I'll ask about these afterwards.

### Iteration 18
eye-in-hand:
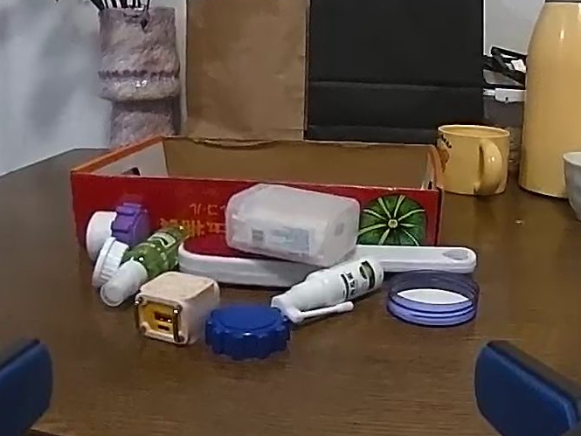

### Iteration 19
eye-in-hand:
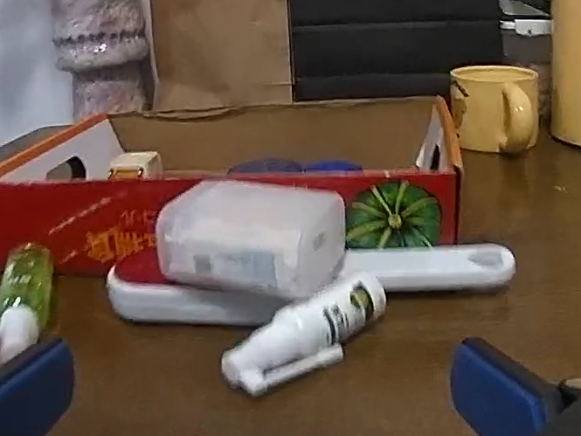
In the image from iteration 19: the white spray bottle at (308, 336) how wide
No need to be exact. That'd be about 0.03 meters.
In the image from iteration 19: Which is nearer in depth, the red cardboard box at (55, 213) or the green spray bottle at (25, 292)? The green spray bottle, it seems.
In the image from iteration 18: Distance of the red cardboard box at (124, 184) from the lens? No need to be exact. Looks like 0.56 meters.
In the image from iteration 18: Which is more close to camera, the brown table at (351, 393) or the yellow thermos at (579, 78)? The brown table is closer.
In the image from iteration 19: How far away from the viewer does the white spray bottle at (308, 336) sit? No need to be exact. Roughly 0.31 meters from the viewpoint.
